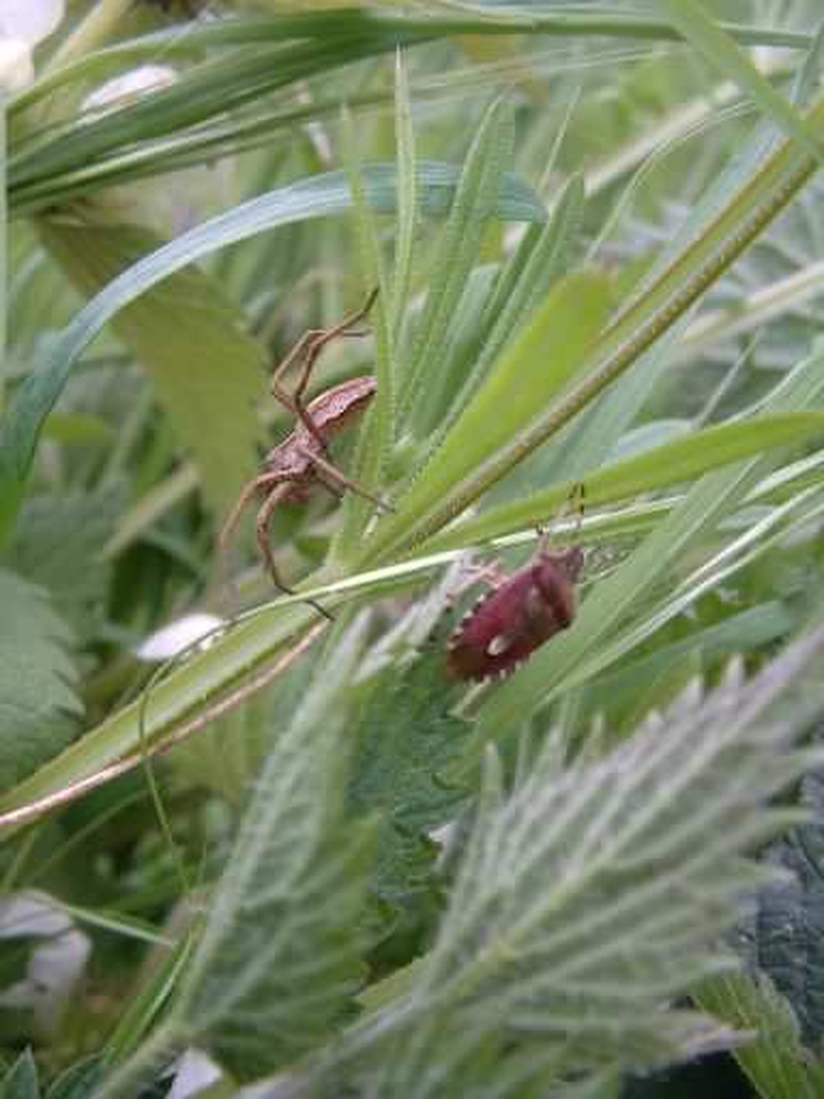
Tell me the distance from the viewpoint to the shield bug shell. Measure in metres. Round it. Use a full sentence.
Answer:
Seen from the camera, the shield bug shell lies at a depth of 0.16 metres.
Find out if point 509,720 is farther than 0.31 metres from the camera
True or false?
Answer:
False.
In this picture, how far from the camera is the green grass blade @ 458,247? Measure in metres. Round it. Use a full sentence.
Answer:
The picture puts the green grass blade @ 458,247 at a depth of 0.16 metres.
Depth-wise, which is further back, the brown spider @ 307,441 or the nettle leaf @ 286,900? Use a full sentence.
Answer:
Of the brown spider @ 307,441 and the nettle leaf @ 286,900, the more distant from the viewpoint is the brown spider.
